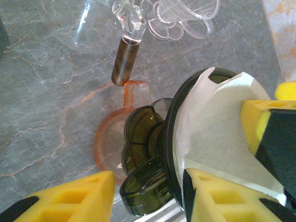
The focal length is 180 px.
**Question:** what depth is the white paper filter at pixel 217,134 at
Answer in a sentence.
**Answer:** The camera sees the white paper filter at pixel 217,134 at a depth of 11.4 centimetres.

**Question:** what depth is the dark green dripper at pixel 143,138 at
Answer in a sentence.
**Answer:** The camera sees the dark green dripper at pixel 143,138 at a depth of 16.8 centimetres.

**Question:** what depth is the orange cup at pixel 109,143 at
Answer in a sentence.
**Answer:** The camera sees the orange cup at pixel 109,143 at a depth of 23.9 centimetres.

